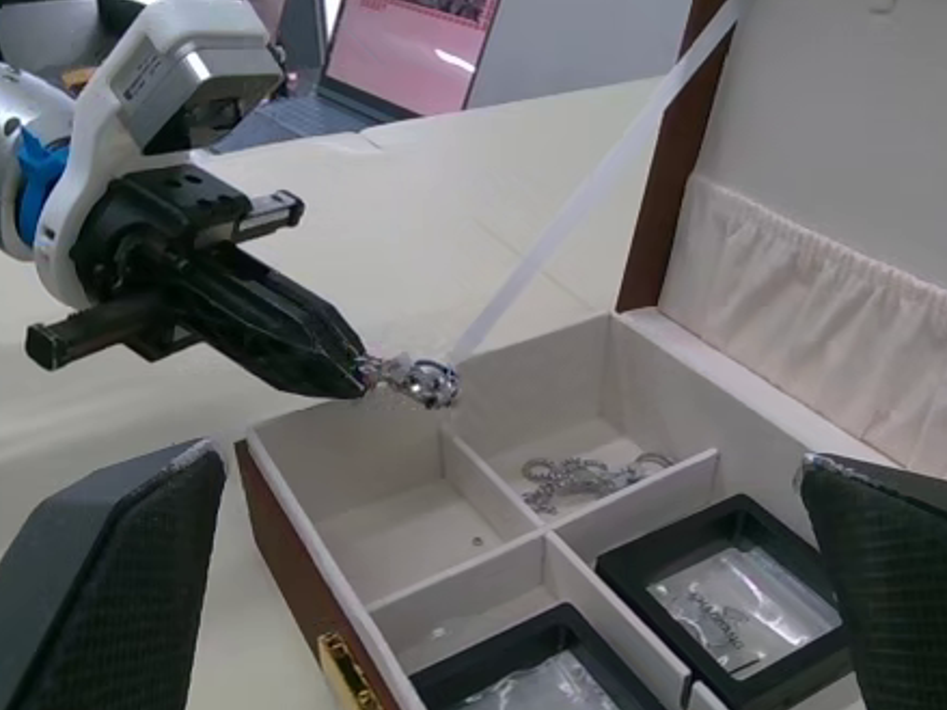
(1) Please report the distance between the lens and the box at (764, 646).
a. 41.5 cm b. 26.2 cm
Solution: b. 26.2 cm
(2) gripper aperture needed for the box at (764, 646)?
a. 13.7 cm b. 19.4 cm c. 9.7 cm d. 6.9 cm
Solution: d. 6.9 cm
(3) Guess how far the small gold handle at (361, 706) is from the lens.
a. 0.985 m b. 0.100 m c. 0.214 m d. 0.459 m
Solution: c. 0.214 m
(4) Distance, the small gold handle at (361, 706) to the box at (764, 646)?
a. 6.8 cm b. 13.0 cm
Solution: b. 13.0 cm
